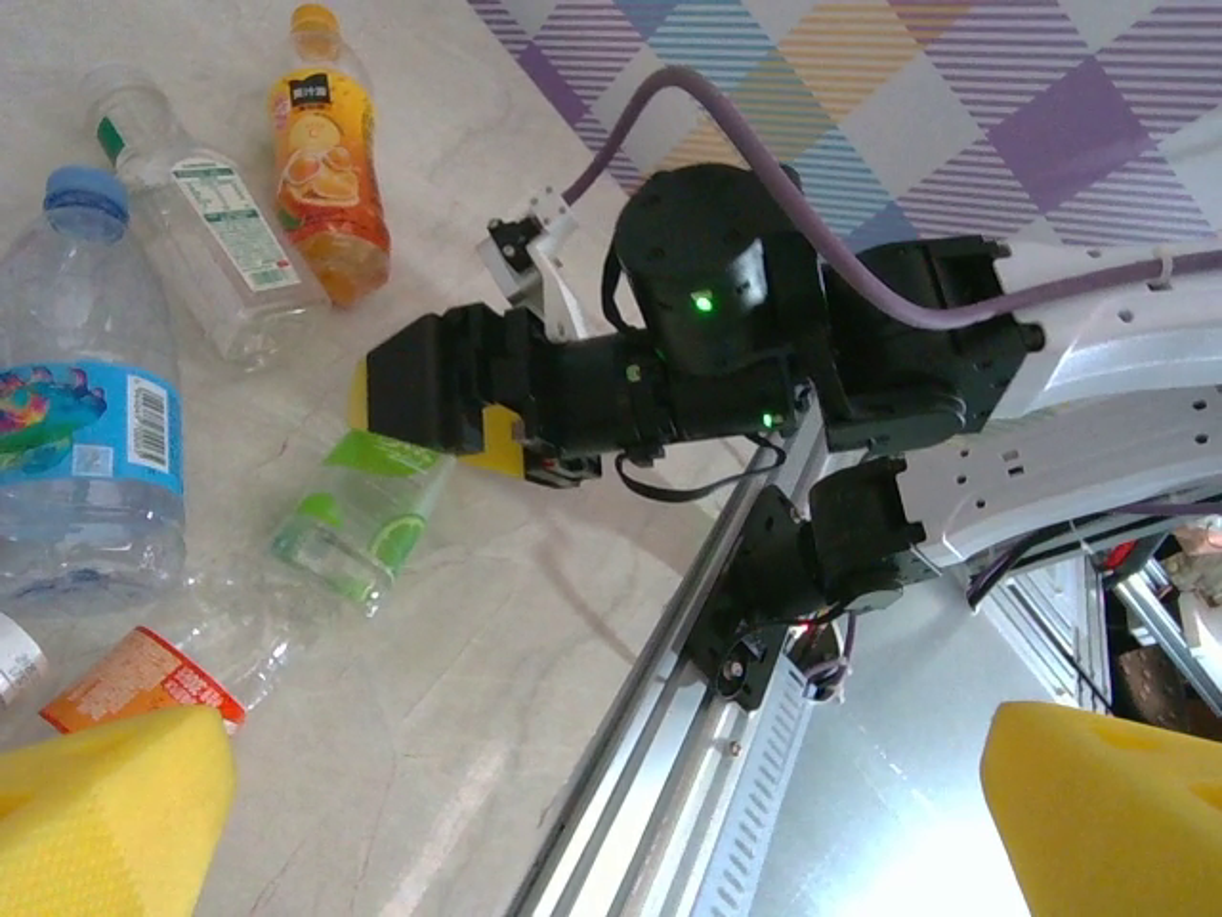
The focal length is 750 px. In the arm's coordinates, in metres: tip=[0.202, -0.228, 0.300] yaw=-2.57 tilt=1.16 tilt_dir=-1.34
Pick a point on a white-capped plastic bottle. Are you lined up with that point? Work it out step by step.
White-capped plastic bottle: pixel (226, 262)
Going straight down, the gripper lands at: (144, 891)
Error right in the picture ≈ -0.052 m, ignoring height (the point only appears right of the landing spot because of the viewpoint)
Error up in the picture ≈ 0.246 m
Picture right, in the arm's axes = (cos(yaw), sin(yaw)) = (cos(-2.57), sin(-2.57)) = (-0.841, -0.541)
Picture up, in the arm's axes = (-sin(yaw), cos(yaw)) = (0.541, -0.841)
Move = error right * picture right + error up * picture up = -0.052 * (-0.841, -0.541) + 0.246 * (0.541, -0.841) = (0.177, -0.179) m
New position = tip + move = (0.202, -0.228) + (0.177, -0.179) = (0.379, -0.407) m
Length of the move = sqrt(0.177^2 + (-0.179)^2) = 0.252 m
Lined up (within 0.02 m)? 0.252 >= 0.02, so no
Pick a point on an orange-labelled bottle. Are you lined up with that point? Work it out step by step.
Orange-labelled bottle: pixel (319, 104)
Going straight down, the gripper lands at: (144, 891)
Error right in the picture ≈ -0.038 m, ignoring height (the point only appears right of the landing spot because of the viewpoint)
Error up in the picture ≈ 0.386 m
Picture right, in the arm's axes = (cos(yaw), sin(yaw)) = (cos(-2.57), sin(-2.57)) = (-0.841, -0.541)
Picture up, in the arm's axes = (-sin(yaw), cos(yaw)) = (0.541, -0.841)
Move = error right * picture right + error up * picture up = -0.038 * (-0.841, -0.541) + 0.386 * (0.541, -0.841) = (0.241, -0.304) m
New position = tip + move = (0.202, -0.228) + (0.241, -0.304) = (0.443, -0.532) m
Length of the move = sqrt(0.241^2 + (-0.304)^2) = 0.388 m
Lined up (within 0.02 m)? 0.388 >= 0.02, so no
